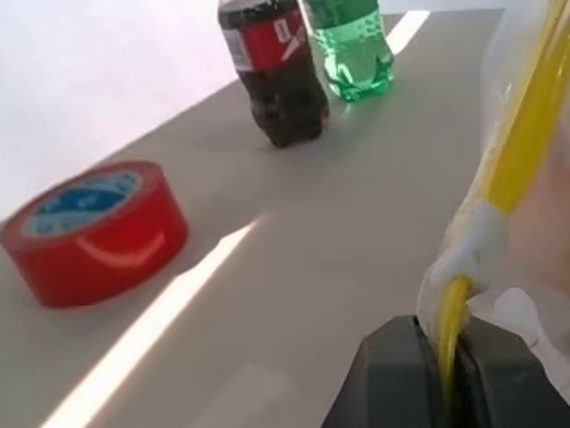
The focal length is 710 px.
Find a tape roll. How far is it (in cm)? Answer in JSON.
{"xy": [99, 232], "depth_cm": 43.3}
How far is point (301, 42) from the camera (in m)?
0.531
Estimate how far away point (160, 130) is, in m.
0.674
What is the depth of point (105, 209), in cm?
45.3
